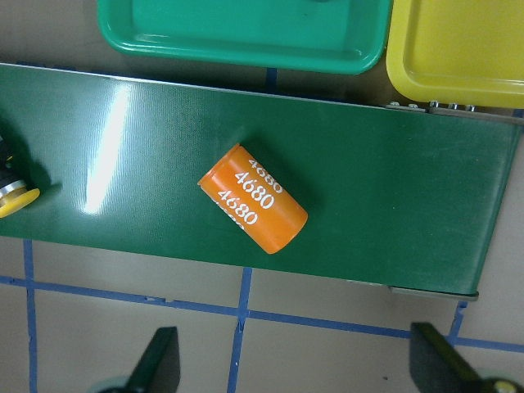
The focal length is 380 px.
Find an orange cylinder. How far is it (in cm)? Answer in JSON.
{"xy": [239, 184], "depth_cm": 28.7}
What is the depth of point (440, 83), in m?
0.34
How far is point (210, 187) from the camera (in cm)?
29.5
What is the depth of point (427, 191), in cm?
31.4
